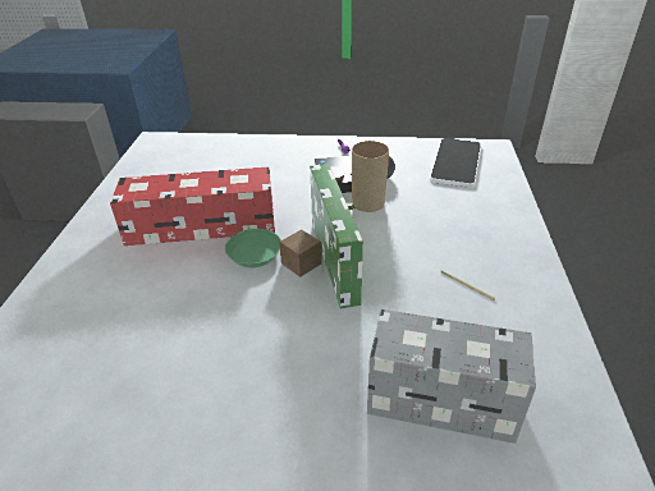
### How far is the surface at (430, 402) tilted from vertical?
roughly 0 degrees

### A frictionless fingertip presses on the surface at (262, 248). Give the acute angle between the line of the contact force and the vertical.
roughly 0 degrees

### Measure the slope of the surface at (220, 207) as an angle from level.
roughly 90 degrees

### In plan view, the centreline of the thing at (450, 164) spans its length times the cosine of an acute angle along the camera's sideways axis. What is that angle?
roughly 73 degrees

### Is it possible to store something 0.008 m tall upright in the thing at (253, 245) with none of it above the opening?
yes

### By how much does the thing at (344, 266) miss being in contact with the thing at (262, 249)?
roughly 0.052 m

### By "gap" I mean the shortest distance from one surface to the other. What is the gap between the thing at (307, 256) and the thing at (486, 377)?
roughly 0.173 m

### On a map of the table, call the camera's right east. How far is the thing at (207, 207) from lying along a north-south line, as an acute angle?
roughly 84 degrees

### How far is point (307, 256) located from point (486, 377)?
roughly 0.301 m

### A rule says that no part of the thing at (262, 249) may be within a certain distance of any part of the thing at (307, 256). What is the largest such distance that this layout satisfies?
roughly 0.006 m

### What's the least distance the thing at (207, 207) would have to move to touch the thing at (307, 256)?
roughly 0.061 m

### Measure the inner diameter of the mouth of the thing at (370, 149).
roughly 0.053 m

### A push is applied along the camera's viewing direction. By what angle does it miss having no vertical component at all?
roughly 38 degrees

